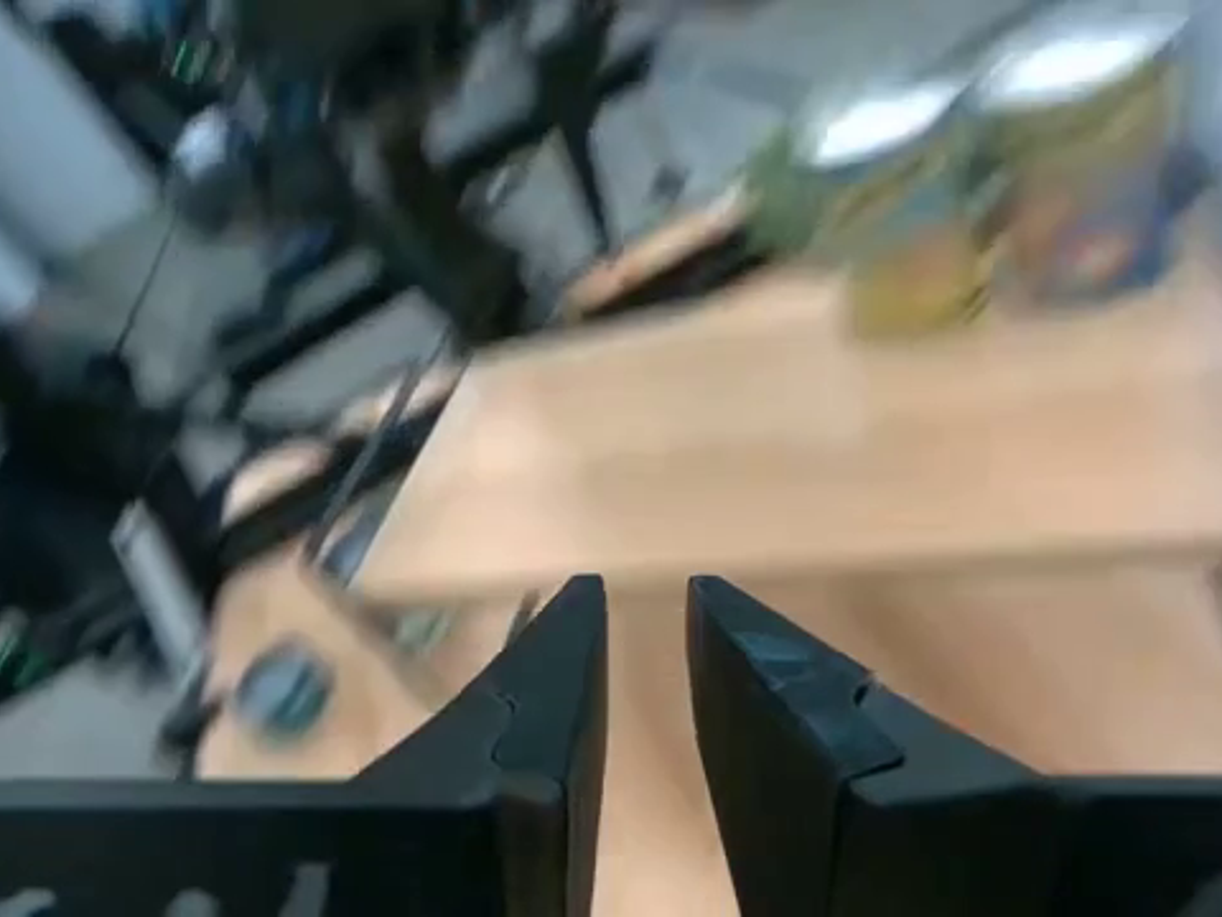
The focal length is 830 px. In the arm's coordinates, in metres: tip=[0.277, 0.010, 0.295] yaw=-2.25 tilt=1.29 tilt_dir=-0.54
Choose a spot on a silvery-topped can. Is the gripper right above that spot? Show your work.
Silvery-topped can: at (1073, 98)
Where the gripper would land: below the picture
Gap right in the picture ≈ 0.151 m
Gap up in the picture ≈ 0.235 m
Picture right, in the arm's axes = (cos(yaw), sin(yaw)) = (cos(-2.25), sin(-2.25)) = (-0.628, -0.778)
Picture up, in the arm's axes = (-sin(yaw), cos(yaw)) = (0.778, -0.628)
Move = gap right × picture right + gap up × picture up = 0.151 × (-0.628, -0.778) + 0.235 × (0.778, -0.628) = (0.088, -0.265) m
Goal = tip + move = (0.277, 0.010) + (0.088, -0.265) = (0.365, -0.255) m
Length of the move = √(0.088² + (-0.265)²) = 0.279 m
Lined up (within 0.02 m)? 0.279 ≥ 0.02, so no
